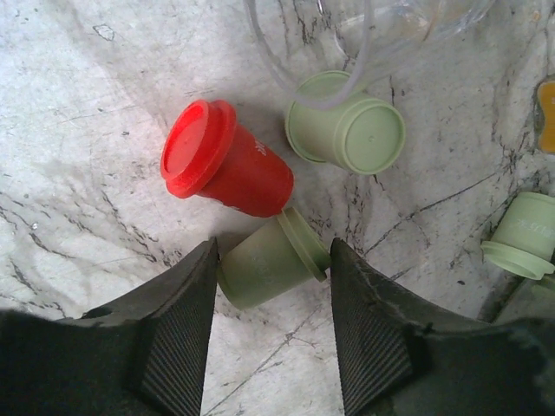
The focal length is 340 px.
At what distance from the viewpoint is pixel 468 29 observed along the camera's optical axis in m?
0.158

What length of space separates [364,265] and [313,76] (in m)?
0.079

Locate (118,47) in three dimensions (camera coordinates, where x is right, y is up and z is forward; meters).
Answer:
(-0.055, 0.056, 0.116)

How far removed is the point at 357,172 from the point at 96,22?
100 mm

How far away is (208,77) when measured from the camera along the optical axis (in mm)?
128

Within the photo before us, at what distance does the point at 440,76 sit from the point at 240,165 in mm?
114

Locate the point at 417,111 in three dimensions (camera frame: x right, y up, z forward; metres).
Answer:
(0.067, 0.048, 0.164)

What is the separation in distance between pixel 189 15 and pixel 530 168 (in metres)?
0.206

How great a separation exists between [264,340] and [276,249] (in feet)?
0.242

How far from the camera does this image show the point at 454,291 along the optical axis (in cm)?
22.0

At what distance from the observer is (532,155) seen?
0.655 feet

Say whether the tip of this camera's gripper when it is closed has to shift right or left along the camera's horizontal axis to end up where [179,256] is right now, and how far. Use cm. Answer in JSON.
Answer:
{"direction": "left", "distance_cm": 3.8}

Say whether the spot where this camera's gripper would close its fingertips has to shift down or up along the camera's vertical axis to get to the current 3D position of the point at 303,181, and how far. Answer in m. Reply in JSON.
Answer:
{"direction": "up", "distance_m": 0.031}

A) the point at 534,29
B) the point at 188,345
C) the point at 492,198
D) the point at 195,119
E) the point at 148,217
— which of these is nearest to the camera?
the point at 188,345

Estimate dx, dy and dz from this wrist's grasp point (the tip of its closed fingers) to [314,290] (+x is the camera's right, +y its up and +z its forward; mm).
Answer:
(24, -25, 33)

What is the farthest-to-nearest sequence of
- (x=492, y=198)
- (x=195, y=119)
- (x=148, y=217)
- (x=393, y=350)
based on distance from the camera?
(x=492, y=198)
(x=148, y=217)
(x=195, y=119)
(x=393, y=350)

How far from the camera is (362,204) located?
0.566 ft

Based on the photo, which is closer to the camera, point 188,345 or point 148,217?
point 188,345

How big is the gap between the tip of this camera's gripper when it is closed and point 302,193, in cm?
3.2

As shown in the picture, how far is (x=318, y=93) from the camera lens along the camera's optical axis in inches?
5.03

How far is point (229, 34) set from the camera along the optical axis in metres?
0.125

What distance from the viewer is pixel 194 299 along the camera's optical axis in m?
0.097

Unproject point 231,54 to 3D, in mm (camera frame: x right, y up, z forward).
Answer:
(-18, 59, 128)

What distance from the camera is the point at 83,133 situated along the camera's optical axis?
0.398ft

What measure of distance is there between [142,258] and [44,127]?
2.41 inches

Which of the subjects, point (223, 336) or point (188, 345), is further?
point (223, 336)

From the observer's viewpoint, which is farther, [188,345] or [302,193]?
[302,193]
